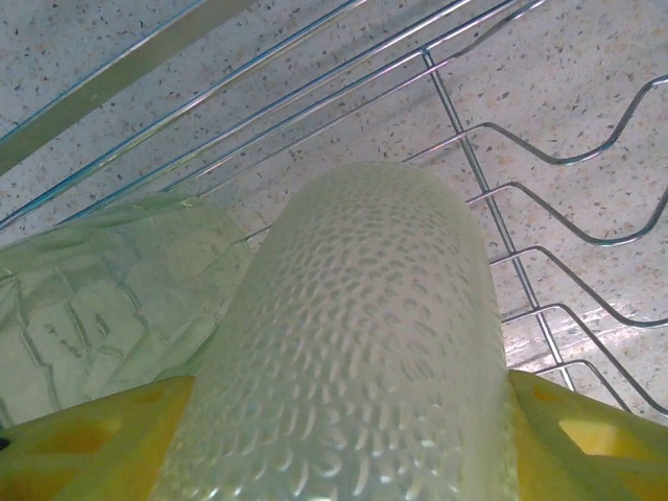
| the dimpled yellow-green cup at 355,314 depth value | 7.0cm |
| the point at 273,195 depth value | 22.5cm |
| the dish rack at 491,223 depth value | 21.2cm |
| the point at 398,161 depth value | 21.2cm |
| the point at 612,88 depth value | 19.1cm |
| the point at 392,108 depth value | 20.7cm |
